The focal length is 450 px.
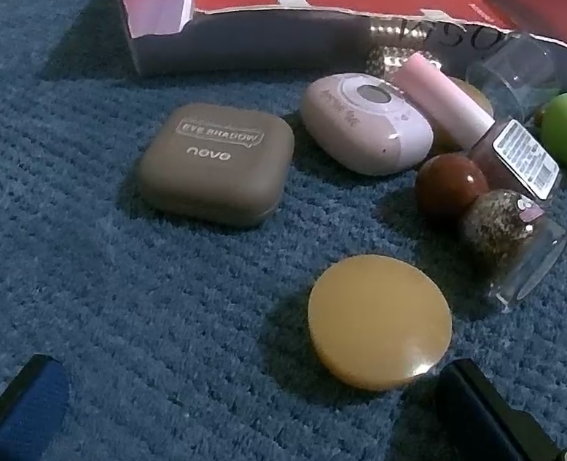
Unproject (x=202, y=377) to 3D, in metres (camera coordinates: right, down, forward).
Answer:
(-0.021, 0.038, 0.112)

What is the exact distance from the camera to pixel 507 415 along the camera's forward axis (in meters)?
0.081

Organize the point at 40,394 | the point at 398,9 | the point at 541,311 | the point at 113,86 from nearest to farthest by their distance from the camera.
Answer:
the point at 40,394
the point at 541,311
the point at 113,86
the point at 398,9

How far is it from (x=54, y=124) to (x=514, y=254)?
18.9 cm

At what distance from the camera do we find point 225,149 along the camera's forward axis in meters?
0.146

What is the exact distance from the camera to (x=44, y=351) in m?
0.111

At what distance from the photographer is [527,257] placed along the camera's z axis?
0.385ft

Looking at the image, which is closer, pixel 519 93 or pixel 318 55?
pixel 519 93

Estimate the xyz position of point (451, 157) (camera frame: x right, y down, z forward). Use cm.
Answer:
(5.7, -2.4, 14.4)

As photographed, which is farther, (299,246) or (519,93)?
(519,93)

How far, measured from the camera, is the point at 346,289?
11.4 cm

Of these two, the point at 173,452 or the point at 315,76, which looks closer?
the point at 173,452

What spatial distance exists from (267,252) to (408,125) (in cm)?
7.0

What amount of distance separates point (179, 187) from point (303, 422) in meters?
0.080

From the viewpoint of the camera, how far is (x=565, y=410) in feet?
0.356

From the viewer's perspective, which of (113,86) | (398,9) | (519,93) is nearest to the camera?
(519,93)

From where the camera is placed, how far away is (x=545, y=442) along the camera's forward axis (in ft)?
0.234

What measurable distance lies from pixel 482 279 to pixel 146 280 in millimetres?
107

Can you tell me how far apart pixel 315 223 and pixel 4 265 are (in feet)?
0.348

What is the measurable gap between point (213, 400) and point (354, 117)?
0.106 m

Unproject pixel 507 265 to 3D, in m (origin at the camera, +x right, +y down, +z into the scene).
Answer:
(0.067, 0.010, 0.122)

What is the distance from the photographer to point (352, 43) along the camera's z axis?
0.654 feet

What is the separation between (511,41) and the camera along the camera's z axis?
0.636 ft
